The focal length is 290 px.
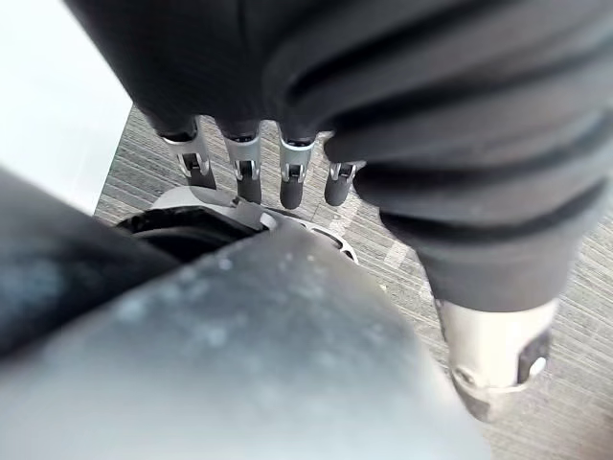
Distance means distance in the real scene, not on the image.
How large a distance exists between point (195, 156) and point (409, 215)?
0.330ft

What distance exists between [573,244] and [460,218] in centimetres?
2.9

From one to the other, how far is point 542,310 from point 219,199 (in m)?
0.124

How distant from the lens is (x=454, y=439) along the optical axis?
0.075 meters

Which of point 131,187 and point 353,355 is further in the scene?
point 131,187

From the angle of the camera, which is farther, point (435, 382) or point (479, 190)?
point (435, 382)

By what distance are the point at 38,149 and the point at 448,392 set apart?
52.5cm

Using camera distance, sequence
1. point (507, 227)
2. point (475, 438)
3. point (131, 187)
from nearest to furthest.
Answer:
point (507, 227) → point (475, 438) → point (131, 187)

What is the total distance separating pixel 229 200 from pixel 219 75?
0.285ft

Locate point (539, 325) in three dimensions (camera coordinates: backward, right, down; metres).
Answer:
(-0.081, 0.063, 0.024)

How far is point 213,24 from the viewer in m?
0.055

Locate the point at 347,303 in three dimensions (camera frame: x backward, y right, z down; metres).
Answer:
(-0.068, 0.008, 0.015)

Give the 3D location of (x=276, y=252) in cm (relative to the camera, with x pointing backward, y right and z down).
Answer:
(-6.8, -0.9, 0.3)

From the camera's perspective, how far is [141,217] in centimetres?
9.2

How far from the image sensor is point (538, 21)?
4.2 cm

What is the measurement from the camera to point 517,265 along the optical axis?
66mm

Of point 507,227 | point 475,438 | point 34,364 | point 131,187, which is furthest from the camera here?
point 131,187

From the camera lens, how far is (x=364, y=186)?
0.072 m

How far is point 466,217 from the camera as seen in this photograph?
0.202ft

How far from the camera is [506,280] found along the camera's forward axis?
2.73 inches

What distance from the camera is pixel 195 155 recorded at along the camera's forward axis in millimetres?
128

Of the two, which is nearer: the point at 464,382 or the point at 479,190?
the point at 479,190

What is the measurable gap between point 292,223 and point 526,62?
0.066m
